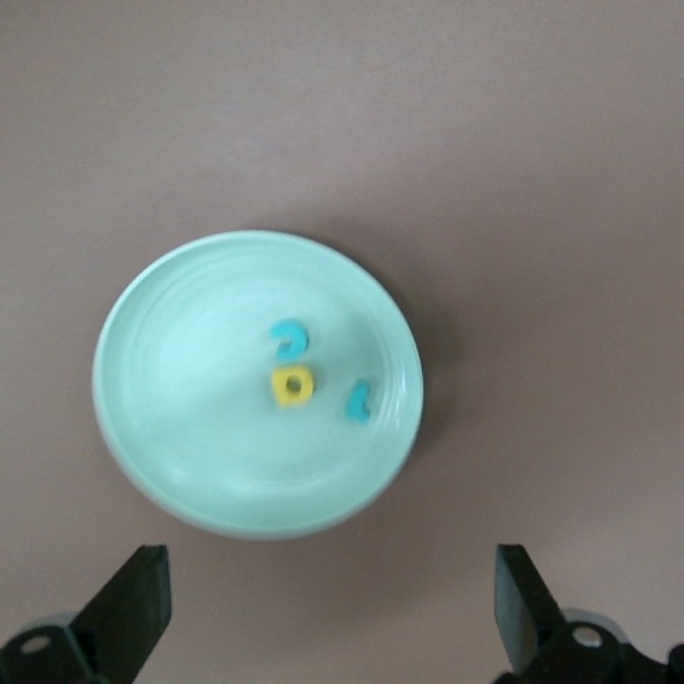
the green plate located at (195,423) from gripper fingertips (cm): 21.9
